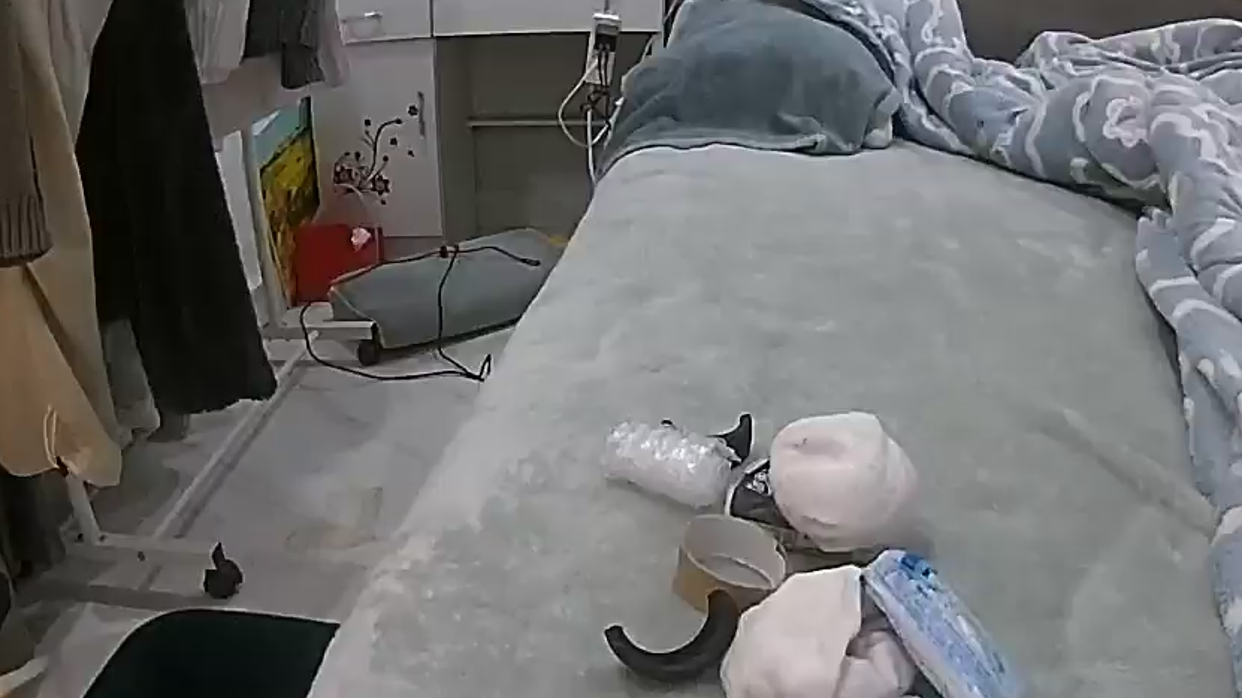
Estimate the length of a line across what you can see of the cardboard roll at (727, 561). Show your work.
Physical size: about 4.6 cm
Endpoints: (677, 561), (786, 561)
Size in pixels = 786 - 677 = 109 px
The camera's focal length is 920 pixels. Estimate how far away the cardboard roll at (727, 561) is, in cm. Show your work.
Depth = focal length * physical size / size in pixels = 920 * 4.6 / 109 = 38.8 cm
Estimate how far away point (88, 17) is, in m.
0.65
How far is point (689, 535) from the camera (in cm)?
39.2
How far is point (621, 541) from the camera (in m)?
0.42
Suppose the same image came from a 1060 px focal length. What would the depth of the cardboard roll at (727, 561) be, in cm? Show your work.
Depth = focal length * physical size / size in pixels = 1060 * 4.6 / 109 = 44.7 cm
